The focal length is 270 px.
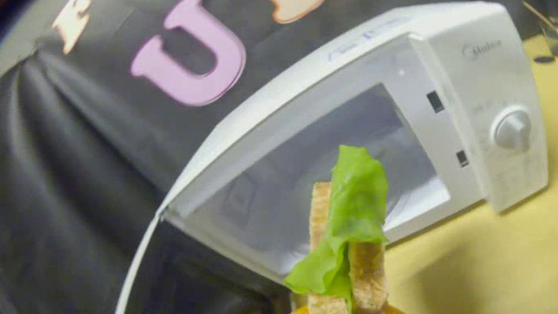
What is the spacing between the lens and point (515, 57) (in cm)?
12.7

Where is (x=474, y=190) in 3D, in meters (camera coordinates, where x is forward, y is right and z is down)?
(0.228, 0.215, 0.035)

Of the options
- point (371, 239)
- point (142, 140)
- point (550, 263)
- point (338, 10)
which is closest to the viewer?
point (371, 239)

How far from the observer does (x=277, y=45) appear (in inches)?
21.75

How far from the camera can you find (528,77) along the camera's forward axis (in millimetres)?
131

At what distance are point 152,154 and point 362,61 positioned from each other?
2.360ft

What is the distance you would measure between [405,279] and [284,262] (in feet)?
0.528

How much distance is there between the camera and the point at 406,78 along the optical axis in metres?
0.172

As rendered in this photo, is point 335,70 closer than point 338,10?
Yes

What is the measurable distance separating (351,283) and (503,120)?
0.643 feet

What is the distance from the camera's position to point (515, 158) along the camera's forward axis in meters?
0.174

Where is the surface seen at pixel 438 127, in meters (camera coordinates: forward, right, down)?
(0.194, 0.135, -0.034)

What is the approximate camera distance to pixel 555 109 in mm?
231

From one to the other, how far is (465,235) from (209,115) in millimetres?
649

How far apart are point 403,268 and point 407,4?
22.79 inches

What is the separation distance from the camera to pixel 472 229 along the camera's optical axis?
0.742 ft

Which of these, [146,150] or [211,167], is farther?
[146,150]

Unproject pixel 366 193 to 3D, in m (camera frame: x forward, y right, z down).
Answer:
(0.111, 0.039, 0.018)

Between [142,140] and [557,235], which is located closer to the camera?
[557,235]

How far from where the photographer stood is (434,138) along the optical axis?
0.203 m

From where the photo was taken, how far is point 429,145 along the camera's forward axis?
0.209 m

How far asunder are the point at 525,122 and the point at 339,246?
209 mm

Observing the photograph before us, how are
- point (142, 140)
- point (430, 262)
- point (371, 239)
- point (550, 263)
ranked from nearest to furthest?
point (371, 239) → point (550, 263) → point (430, 262) → point (142, 140)
